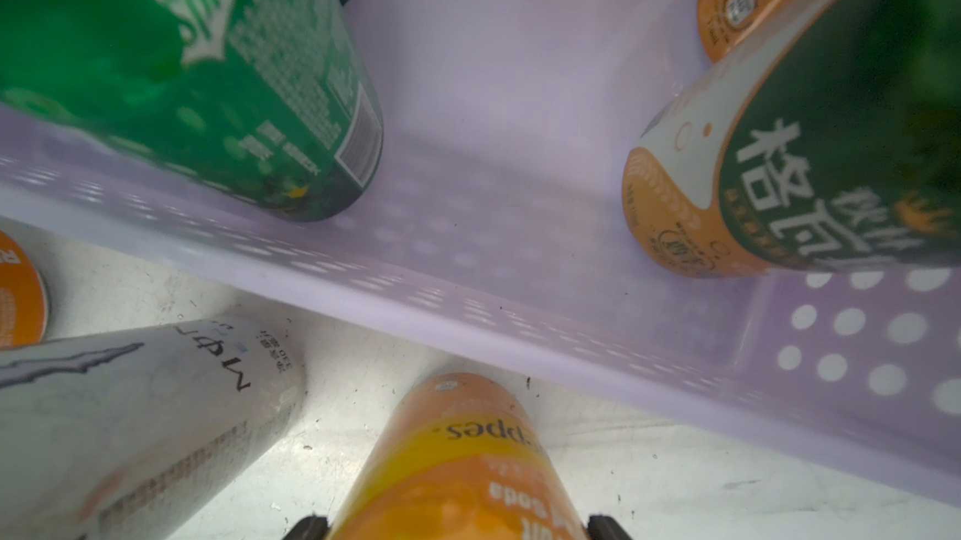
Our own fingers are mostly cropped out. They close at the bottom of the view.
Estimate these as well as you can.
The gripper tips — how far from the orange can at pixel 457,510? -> 3.5 centimetres, roughly.
